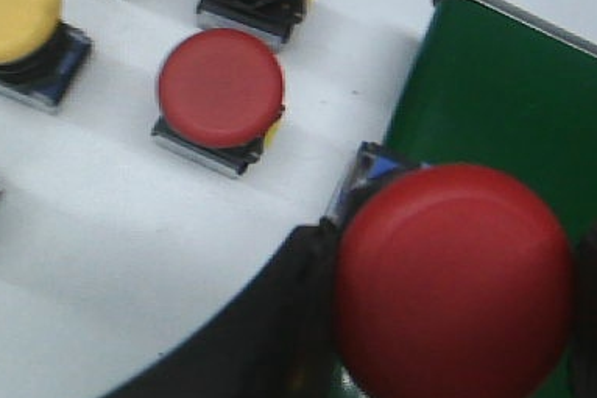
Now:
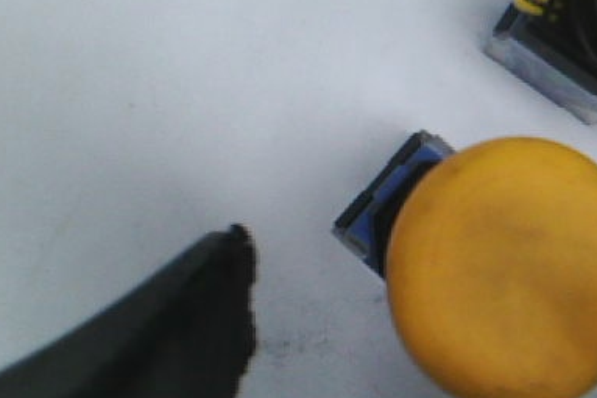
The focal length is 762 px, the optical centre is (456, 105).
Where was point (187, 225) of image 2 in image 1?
out of view
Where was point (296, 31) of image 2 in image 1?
out of view
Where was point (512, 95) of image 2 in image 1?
out of view
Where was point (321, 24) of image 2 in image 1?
out of view
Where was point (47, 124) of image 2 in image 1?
out of view
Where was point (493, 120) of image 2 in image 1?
out of view
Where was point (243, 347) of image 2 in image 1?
on the gripper
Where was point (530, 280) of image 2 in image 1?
out of view
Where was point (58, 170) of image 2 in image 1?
out of view
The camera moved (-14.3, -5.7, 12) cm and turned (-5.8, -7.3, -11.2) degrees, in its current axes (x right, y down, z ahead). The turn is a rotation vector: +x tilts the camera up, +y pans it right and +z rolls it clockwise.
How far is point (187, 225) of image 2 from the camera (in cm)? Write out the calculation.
Match in image 1: out of view, so can't triangulate
Depth ≈ 16.6 cm
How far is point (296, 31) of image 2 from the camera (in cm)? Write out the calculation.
Match in image 1: out of view, so can't triangulate
Depth ≈ 17.5 cm
